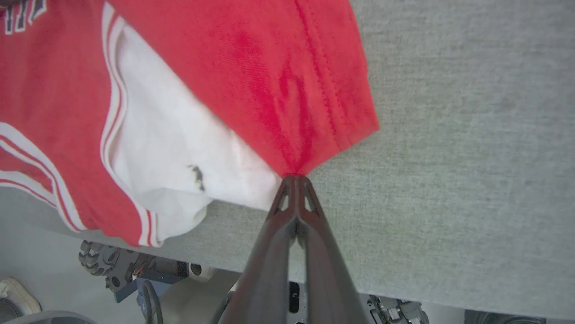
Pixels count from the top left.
How far is point <121, 175> from me, looking through this camera? I need it in centimeters. Just the number. 11.6
Find out if point <142, 79> is farther than 20 cm from the camera
(yes/no) no
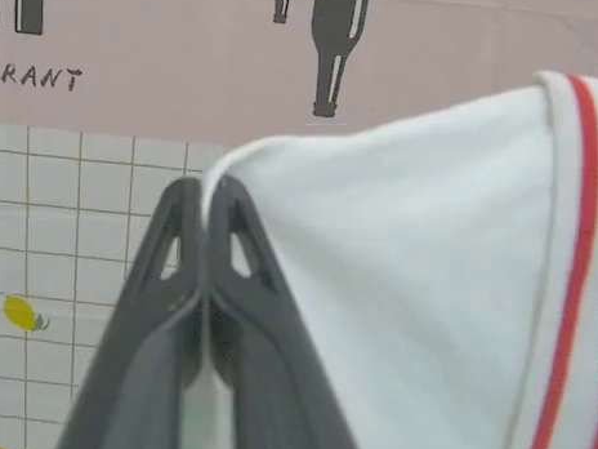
How far is point <536, 45> from me, looking through this camera? I need it in centimeters. Just the number. 59.0
Find out if point <427, 52> is farther than 80 cm from the camera
(yes/no) no
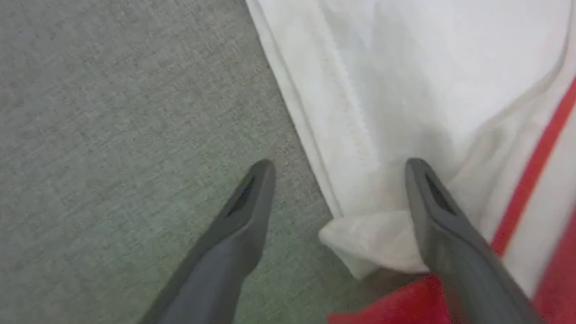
How far is point <142, 112> from me, looking through this camera? I need it in centimeters. Just the number. 10.8
Find out if point <213, 22> is farther than 7.9 cm from the camera
(yes/no) yes
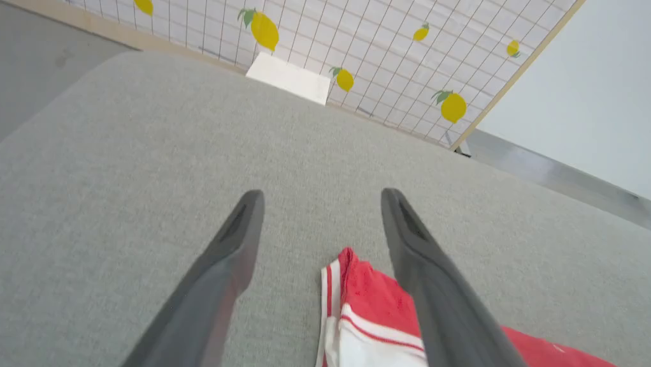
How far is point <609, 105> from me, looking through this camera? I need it in centimeters. Just the number. 108.5
Find out if point <642, 100> is farther than 50 cm from the camera
(yes/no) yes
